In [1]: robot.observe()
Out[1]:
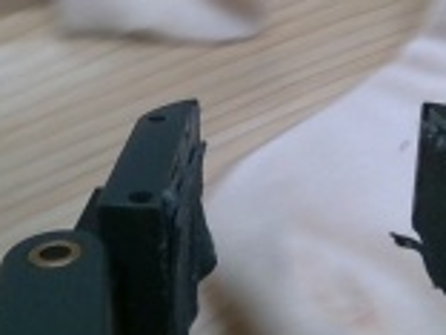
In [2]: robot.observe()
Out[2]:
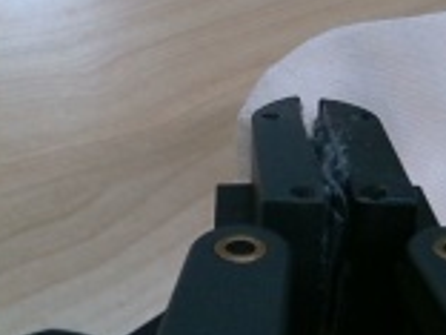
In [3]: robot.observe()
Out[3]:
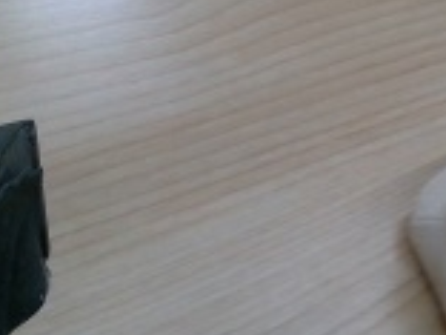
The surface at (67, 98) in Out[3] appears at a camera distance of 7.0 inches.
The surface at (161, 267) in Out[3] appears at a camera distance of 5.8 inches.
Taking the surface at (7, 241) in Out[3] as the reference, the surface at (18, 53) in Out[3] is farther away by 4.0 inches.
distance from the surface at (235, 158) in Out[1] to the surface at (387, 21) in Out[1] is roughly 3.1 inches
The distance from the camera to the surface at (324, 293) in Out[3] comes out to 5.9 inches.
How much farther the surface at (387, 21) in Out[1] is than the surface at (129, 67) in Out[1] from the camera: 1.1 inches.
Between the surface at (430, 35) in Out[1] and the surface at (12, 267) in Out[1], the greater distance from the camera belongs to the surface at (430, 35) in Out[1].
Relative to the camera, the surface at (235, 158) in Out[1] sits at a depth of 6.4 inches.
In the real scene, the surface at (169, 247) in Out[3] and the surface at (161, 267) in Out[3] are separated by 0.2 inches, point to point.
